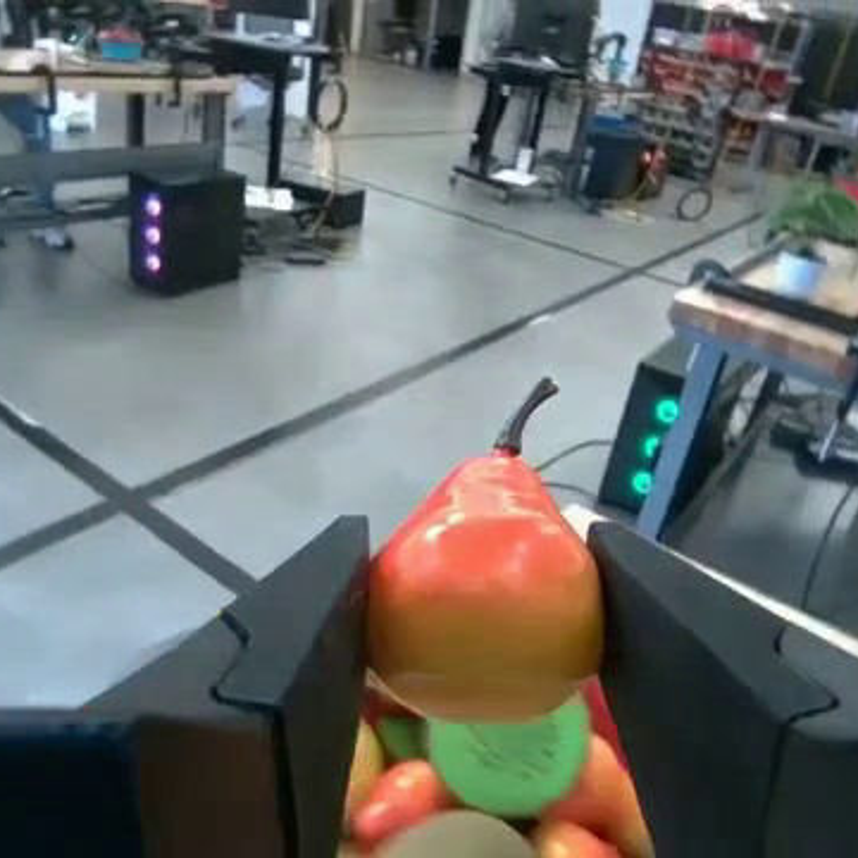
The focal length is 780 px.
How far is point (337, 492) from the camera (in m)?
2.206
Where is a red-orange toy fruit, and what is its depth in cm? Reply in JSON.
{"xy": [485, 620], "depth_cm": 8.6}
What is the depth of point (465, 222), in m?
4.979
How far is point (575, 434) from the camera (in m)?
2.707
